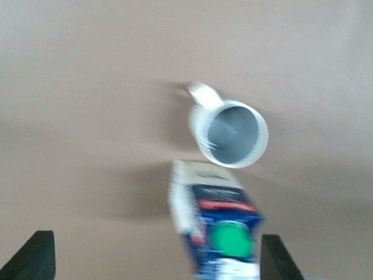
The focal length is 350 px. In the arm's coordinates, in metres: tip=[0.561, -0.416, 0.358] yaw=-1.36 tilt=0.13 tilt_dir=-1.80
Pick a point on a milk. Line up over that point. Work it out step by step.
Milk: at (218, 230)
Where the gripper would land: (144, 129)
Offset right in the image ≈ 0.064 m
Offset up in the image ≈ -0.068 m
Image right, in the arm's axes = (cos(yaw), sin(yaw)) = (cos(-1.36), sin(-1.36)) = (0.209, -0.978)
Image up, in the arm's axes = (-sin(yaw), cos(yaw)) = (0.978, 0.209)
Move = offset right × image right + offset up × image up = 0.064 × (0.209, -0.978) + (-0.068) × (0.978, 0.209) = (-0.053, -0.077) m
Goal = tip + move = (0.561, -0.416) + (-0.053, -0.077) = (0.508, -0.493) m
Distance to move = √((-0.053)² + (-0.077)²) = 0.093 m
Already lined up (within 0.02 m)? 0.093 ≥ 0.02, so no
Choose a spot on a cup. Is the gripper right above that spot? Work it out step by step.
Cup: at (230, 133)
Where the gripper would land: (144, 129)
Offset right in the image ≈ 0.128 m
Offset up in the image ≈ -0.011 m
Image right, in the arm's axes = (cos(yaw), sin(yaw)) = (cos(-1.36), sin(-1.36)) = (0.209, -0.978)
Image up, in the arm's axes = (-sin(yaw), cos(yaw)) = (0.978, 0.209)
Move = offset right × image right + offset up × image up = 0.128 × (0.209, -0.978) + (-0.011) × (0.978, 0.209) = (0.016, -0.127) m
Goal = tip + move = (0.561, -0.416) + (0.016, -0.127) = (0.577, -0.543) m
Distance to move = √(0.016² + (-0.127)²) = 0.128 m
Lined up (within 0.02 m)? 0.128 ≥ 0.02, so no
